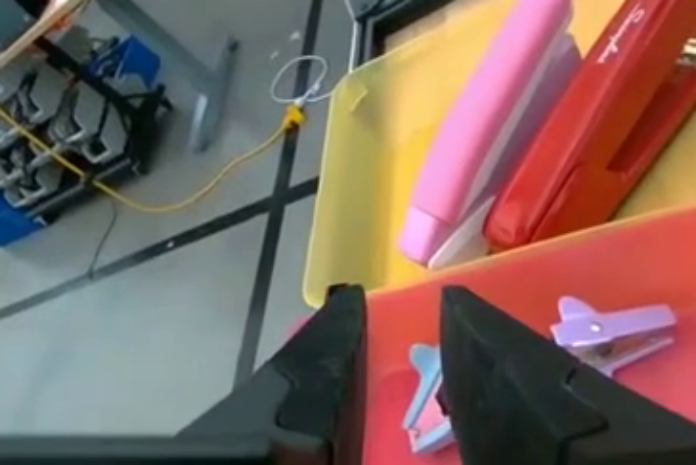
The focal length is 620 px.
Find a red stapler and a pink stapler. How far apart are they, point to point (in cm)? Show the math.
Red stapler: at (664, 44), depth ≈ 30.1 cm
Pink stapler: at (528, 64), depth ≈ 33.0 cm
Difference in the image plane ≈ 5.8 cm
Depth difference = 33.0 − 30.1 = 2.9 cm
Total distance = √(difference in the image plane² + depth difference²) = √(5.8² + 2.9²) = 6.5 cm
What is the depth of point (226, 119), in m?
2.70
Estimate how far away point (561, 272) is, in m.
0.27
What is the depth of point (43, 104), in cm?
260.4
